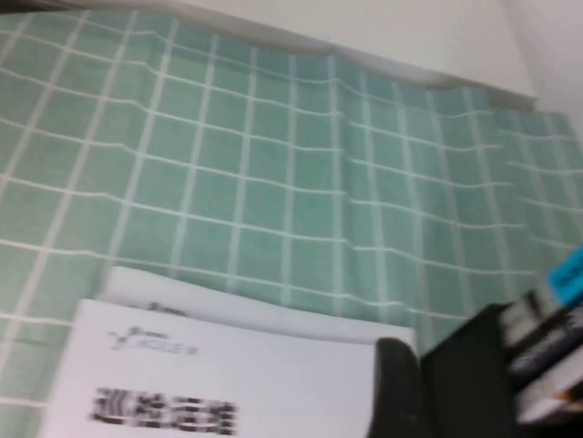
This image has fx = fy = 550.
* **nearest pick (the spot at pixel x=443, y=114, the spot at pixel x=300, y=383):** the spot at pixel x=300, y=383
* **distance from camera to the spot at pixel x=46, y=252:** 0.380 m
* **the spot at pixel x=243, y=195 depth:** 0.473 m
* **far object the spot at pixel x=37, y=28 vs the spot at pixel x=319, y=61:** the spot at pixel x=319, y=61
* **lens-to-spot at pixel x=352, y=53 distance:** 0.624 m
